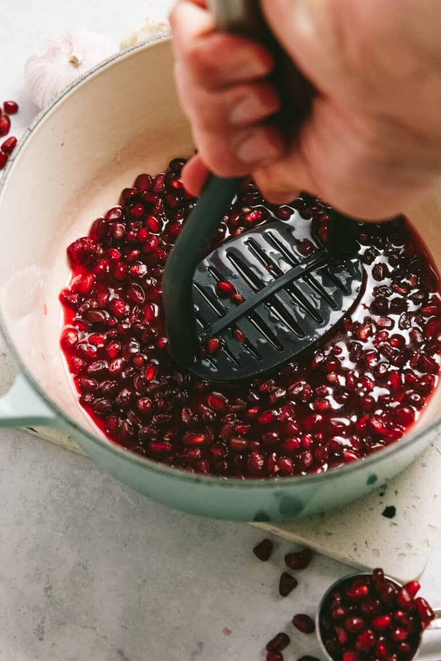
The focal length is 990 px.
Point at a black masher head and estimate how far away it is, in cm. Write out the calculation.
Pixel: (262, 286)
Endpoints: (166, 321), (357, 253)
Apparent size = √((357 − 166)² + (321 − 253)²) = 203 px
True size ≈ 9.5 cm
Depth = focal length × true size / apparent size = 990 × 9.5 / 203 = 46.3 cm
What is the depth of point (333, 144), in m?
0.294
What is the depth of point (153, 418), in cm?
44.8
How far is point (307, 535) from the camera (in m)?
0.448
